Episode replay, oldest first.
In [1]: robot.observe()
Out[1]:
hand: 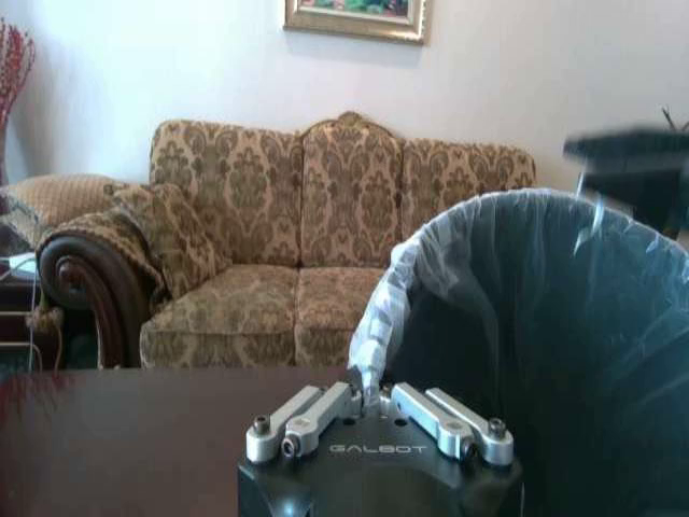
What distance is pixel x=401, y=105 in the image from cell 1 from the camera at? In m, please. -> 2.13 meters
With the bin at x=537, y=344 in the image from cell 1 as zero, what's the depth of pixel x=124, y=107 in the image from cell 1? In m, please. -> 1.68 meters
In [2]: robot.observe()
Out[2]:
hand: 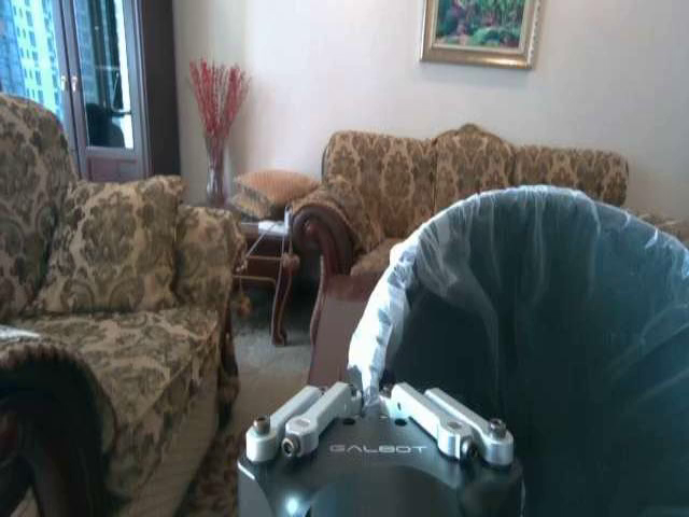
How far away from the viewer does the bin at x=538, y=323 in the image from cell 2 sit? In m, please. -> 0.26 meters
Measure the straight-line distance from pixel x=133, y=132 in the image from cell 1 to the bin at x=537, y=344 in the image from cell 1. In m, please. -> 2.26 meters
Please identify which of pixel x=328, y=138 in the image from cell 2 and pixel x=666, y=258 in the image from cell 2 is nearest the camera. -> Pixel x=666, y=258 in the image from cell 2
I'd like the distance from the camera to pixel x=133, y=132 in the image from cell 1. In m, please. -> 1.97 meters
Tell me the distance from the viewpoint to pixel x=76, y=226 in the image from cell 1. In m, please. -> 1.19 meters
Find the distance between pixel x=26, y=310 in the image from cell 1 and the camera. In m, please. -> 1.25 meters
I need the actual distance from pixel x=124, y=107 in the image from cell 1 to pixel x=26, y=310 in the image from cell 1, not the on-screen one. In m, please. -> 1.04 meters
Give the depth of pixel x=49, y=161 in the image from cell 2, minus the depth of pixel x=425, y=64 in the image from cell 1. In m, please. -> -0.84 meters
